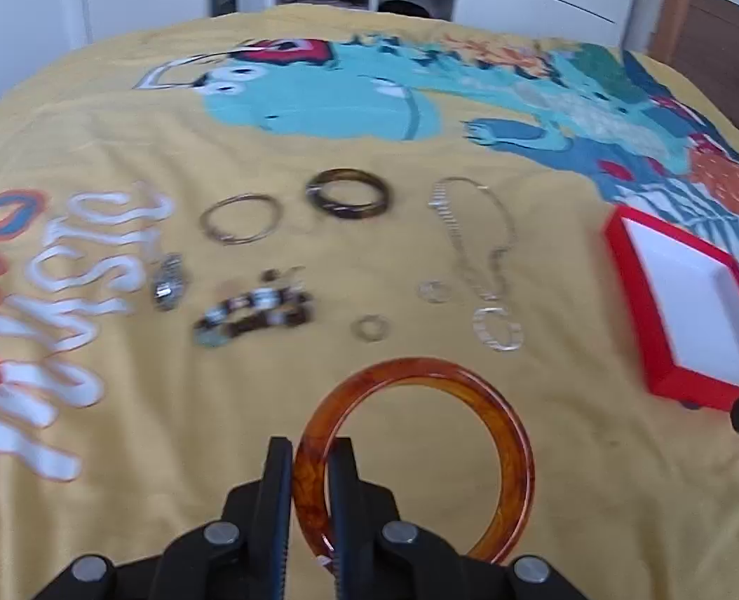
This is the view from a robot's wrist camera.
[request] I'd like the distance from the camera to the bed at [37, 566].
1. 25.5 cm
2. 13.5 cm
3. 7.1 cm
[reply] 2.
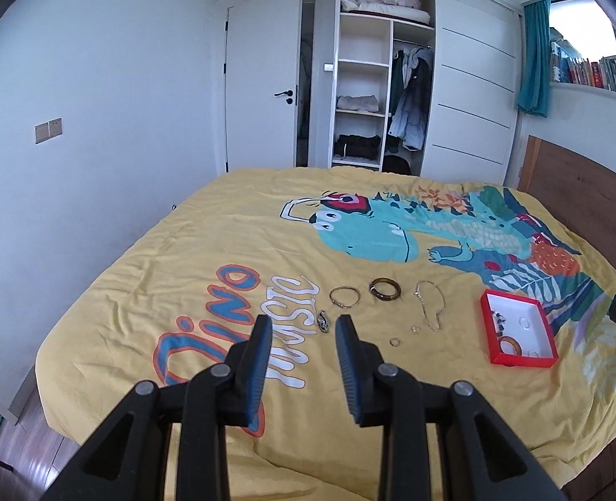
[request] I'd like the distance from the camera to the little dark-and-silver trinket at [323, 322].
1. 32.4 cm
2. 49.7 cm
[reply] 2.
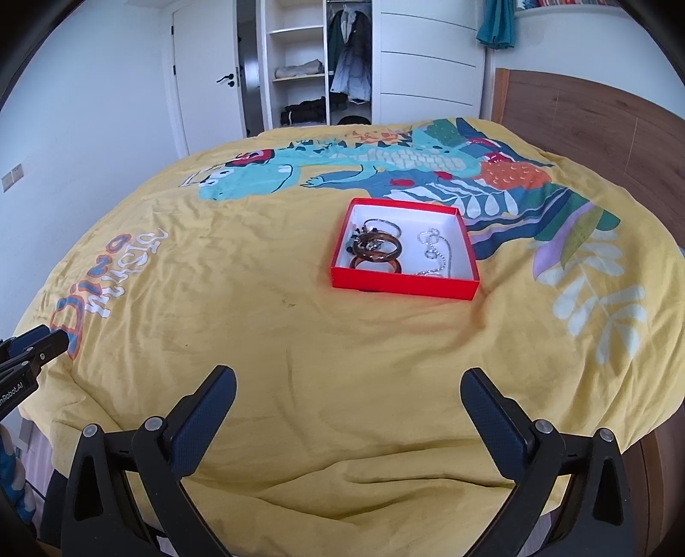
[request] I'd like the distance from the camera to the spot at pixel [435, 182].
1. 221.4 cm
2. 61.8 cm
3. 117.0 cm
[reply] 2.
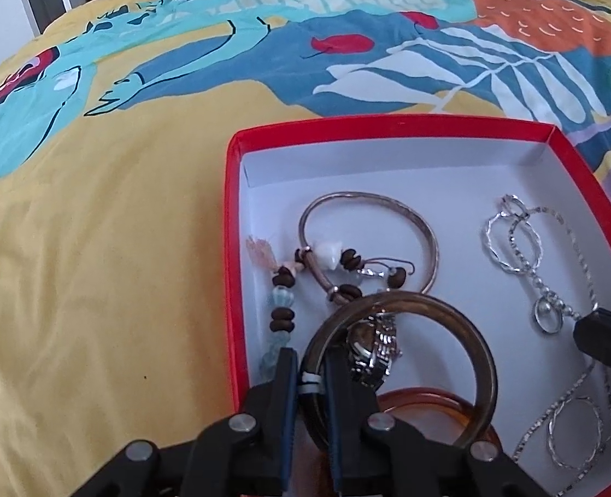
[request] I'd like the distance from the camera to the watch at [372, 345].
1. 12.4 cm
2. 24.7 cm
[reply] 1.
